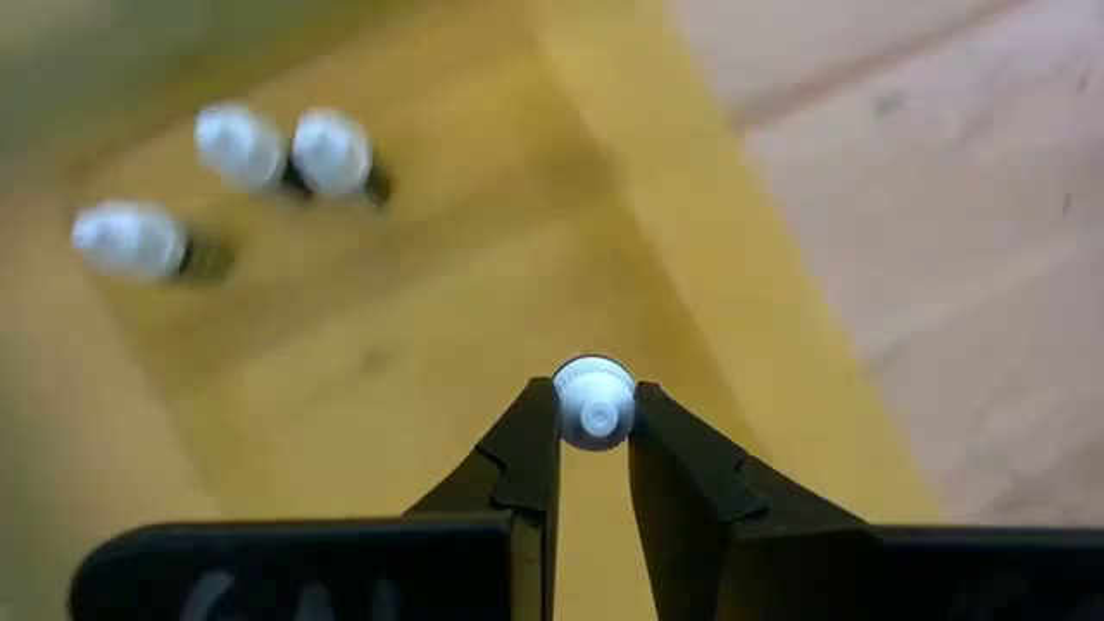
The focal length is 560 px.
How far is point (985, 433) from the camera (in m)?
0.19
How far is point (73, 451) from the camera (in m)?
0.18
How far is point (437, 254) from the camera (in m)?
0.18
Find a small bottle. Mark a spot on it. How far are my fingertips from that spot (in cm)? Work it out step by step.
Where the fingertips would meet: pixel (608, 413), depth ~ 11.0 cm
Small bottle: pixel (238, 140), depth ~ 14.1 cm
Ahead = object depth - fingertip depth = 14.1 - 11.0 = 3.1 cm
Right of the fingertips ~ -9.1 cm
Down from the fingertips ~ -6.3 cm
Distance = sqrt(ahead**2 + right**2 + down**2) = sqrt(3.1**2 + (-9.1)**2 + (-6.3)**2) = 11.5 cm
